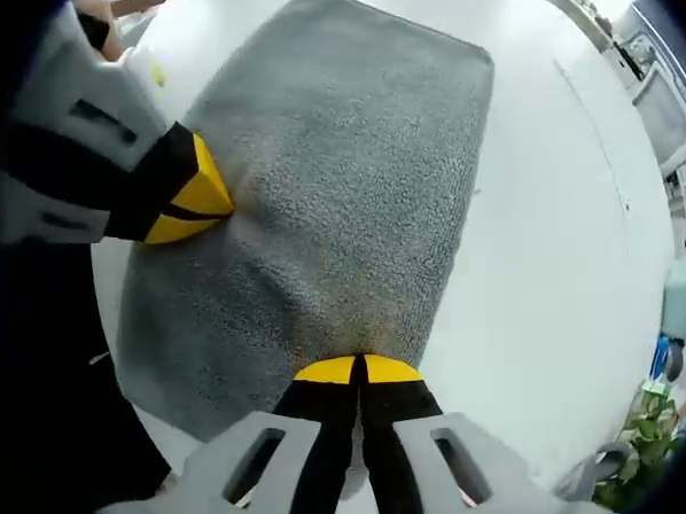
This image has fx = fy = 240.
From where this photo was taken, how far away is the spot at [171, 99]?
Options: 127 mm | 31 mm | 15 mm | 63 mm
127 mm
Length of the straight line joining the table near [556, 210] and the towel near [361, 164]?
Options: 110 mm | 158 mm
158 mm
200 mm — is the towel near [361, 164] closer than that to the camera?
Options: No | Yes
Yes
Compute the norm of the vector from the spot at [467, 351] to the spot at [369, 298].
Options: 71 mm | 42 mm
71 mm
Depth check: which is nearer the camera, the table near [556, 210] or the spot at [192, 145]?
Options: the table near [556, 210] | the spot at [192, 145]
the spot at [192, 145]
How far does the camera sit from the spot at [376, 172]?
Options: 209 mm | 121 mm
121 mm
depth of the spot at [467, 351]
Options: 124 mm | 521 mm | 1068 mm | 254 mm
124 mm
